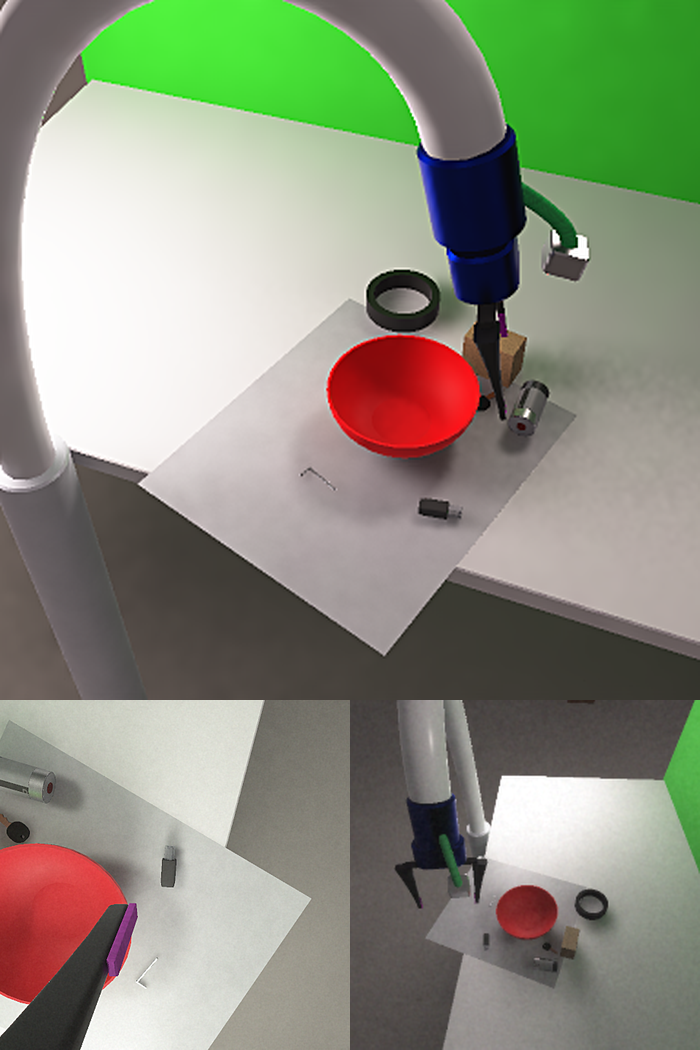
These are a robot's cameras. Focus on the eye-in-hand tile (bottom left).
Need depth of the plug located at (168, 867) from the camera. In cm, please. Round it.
Approximately 36 centimeters.

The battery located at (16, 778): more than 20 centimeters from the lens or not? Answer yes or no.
Yes.

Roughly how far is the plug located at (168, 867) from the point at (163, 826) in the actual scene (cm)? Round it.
Approximately 5 centimeters.

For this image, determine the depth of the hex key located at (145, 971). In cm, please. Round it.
Approximately 40 centimeters.

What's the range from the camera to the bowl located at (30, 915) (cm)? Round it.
Approximately 38 centimeters.

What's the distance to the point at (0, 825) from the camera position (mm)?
Approximately 358 millimeters.

